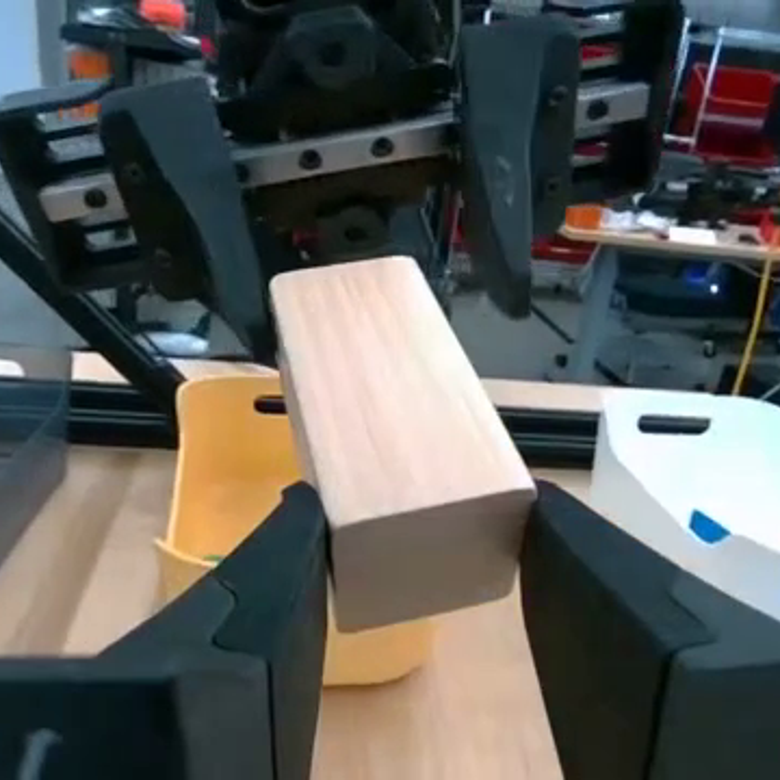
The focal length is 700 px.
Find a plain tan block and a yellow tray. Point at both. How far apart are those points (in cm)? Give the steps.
Plain tan block: pixel (395, 436), depth ~ 10.4 cm
Yellow tray: pixel (222, 488), depth ~ 45.5 cm
Gap across the image ~ 10.1 cm
Depth gap = 45.5 - 10.4 = 35.1 cm
Distance = sqrt(gap across the image**2 + depth gap**2) = sqrt(10.1**2 + 35.1**2) = 36.5 cm
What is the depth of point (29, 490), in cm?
40.9
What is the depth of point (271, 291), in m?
0.135
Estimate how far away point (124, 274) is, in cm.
21.0
